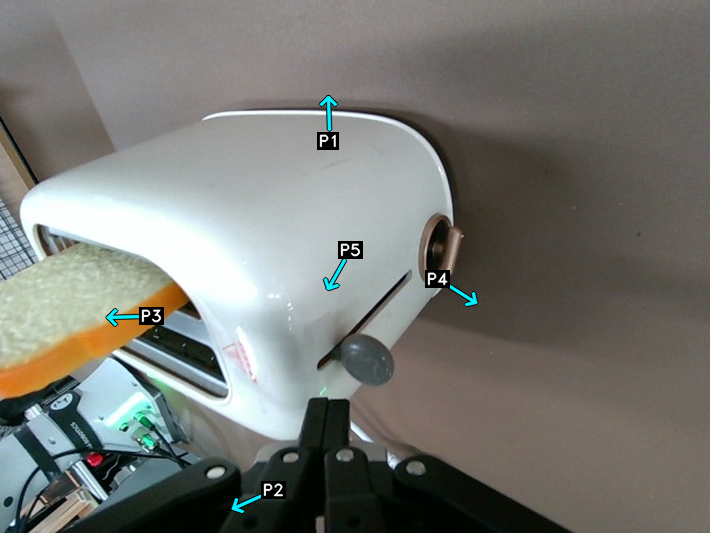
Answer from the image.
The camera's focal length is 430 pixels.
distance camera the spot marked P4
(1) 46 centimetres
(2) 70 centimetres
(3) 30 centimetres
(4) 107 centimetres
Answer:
3
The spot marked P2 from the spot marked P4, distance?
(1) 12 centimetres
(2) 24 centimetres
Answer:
2
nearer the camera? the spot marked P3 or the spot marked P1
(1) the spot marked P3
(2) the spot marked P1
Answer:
1
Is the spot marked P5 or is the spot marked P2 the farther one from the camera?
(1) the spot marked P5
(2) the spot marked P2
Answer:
1
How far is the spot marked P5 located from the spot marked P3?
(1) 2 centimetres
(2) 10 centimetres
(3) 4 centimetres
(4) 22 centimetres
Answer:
2
